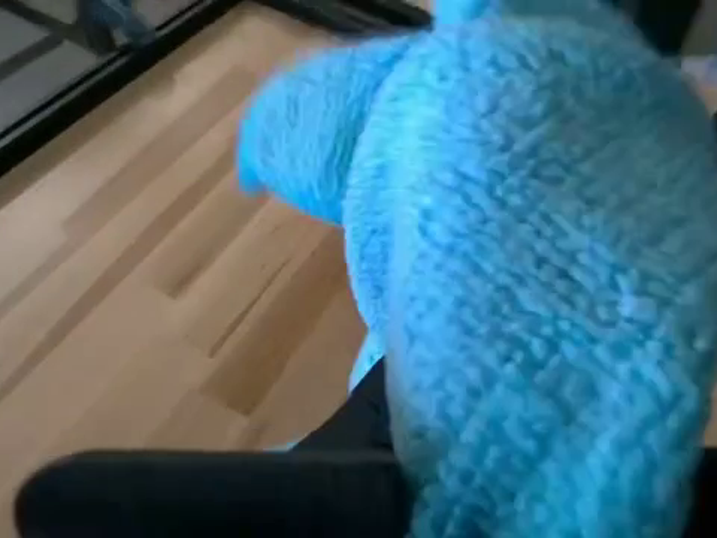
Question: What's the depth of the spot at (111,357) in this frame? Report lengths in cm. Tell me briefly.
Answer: It's roughly 32.3 cm from the lens.

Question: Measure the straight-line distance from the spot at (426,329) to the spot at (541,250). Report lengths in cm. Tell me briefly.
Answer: approx 1.9 cm

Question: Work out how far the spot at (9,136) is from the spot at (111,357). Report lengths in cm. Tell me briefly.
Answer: 21.0 cm or so.

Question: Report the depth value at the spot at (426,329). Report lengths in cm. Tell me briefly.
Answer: About 6.5 cm from the camera.

